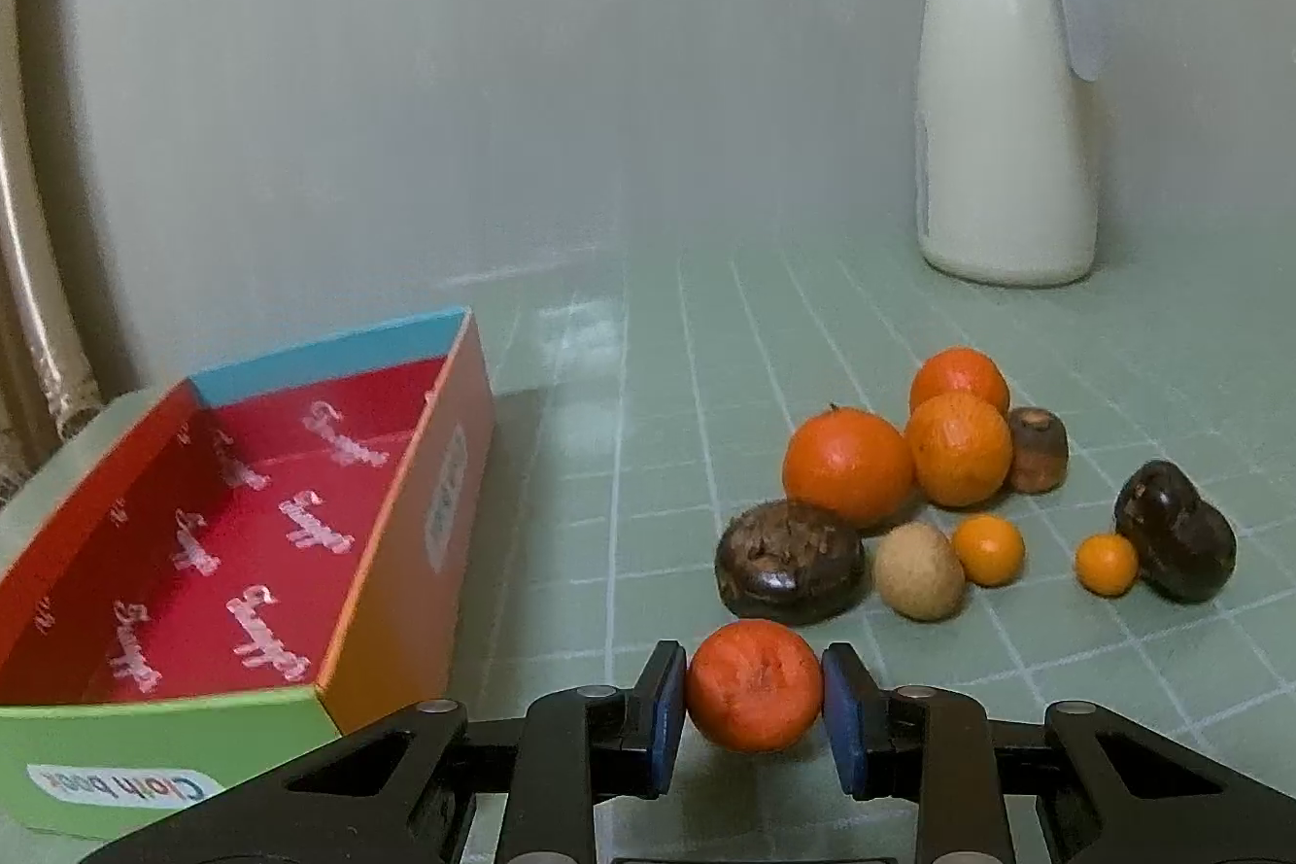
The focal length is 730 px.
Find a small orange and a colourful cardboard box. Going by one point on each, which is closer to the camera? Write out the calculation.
Small orange: pixel (990, 549), depth ≈ 20.2 cm
Colourful cardboard box: pixel (246, 588), depth ≈ 22.7 cm
Compare the depths: 20.2 < 22.7
Closer: small orange
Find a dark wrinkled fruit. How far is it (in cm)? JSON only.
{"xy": [1184, 544], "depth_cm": 17.7}
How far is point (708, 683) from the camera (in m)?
0.13
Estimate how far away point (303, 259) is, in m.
0.50
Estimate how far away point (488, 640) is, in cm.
20.6
